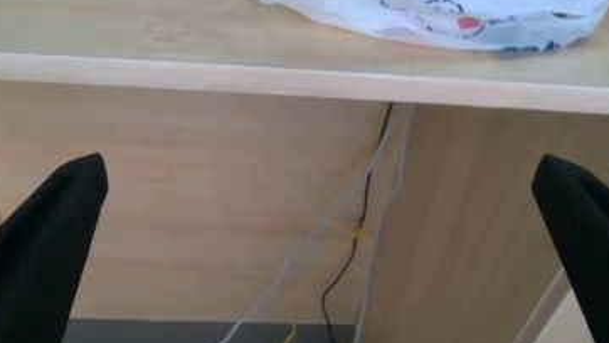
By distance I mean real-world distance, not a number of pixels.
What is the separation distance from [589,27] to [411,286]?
560 millimetres

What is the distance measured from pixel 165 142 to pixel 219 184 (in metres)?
0.13

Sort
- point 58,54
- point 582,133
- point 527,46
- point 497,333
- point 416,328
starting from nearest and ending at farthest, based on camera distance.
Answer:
point 58,54
point 527,46
point 582,133
point 497,333
point 416,328

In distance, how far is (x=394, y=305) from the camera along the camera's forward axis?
3.099ft

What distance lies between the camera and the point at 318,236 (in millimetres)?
1073

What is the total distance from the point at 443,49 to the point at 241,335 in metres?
0.99

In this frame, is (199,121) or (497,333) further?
(199,121)

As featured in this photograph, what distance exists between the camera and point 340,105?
88.2 centimetres

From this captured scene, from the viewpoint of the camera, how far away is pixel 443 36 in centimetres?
36.5

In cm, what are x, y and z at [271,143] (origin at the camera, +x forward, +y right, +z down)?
(92.6, -5.8, -4.5)

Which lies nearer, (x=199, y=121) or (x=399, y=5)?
(x=399, y=5)

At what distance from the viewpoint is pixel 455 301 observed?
27.79 inches

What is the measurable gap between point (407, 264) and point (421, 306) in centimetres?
8.2

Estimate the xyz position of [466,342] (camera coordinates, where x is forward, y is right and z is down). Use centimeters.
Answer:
(66.9, 19.6, 20.9)

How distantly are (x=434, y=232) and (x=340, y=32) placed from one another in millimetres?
463

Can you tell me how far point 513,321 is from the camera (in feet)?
1.85

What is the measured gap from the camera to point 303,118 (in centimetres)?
89.6

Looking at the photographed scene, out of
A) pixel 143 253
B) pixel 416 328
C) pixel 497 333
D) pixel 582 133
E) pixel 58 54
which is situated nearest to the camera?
pixel 58 54

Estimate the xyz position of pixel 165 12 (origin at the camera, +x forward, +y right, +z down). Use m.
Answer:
(0.376, -0.096, -0.108)

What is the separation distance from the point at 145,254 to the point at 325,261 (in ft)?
1.21

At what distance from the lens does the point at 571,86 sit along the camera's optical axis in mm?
362

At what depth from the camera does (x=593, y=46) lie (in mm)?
399

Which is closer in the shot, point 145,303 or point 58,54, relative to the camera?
point 58,54
